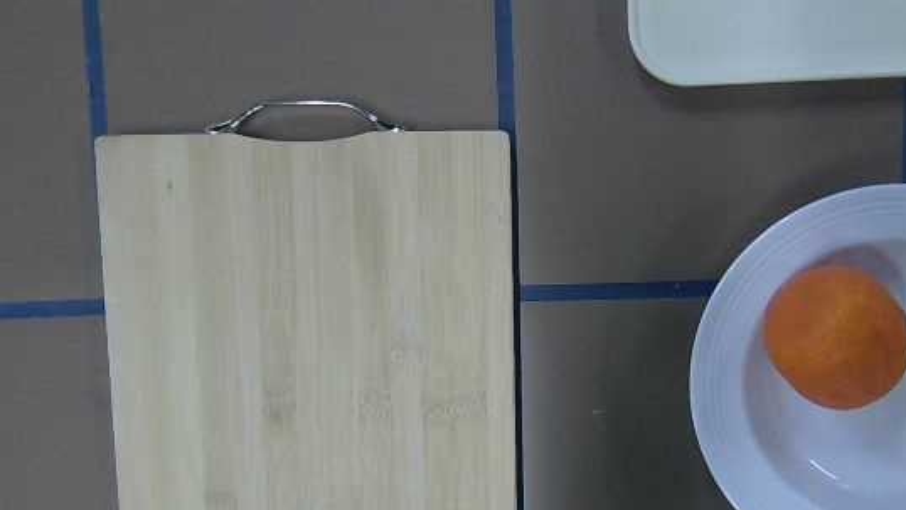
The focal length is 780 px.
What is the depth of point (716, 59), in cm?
45.9
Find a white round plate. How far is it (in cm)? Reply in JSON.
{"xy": [903, 490], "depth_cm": 48.7}
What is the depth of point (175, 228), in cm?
46.5
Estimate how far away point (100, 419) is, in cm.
48.4
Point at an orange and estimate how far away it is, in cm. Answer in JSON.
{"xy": [836, 329], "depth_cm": 42.4}
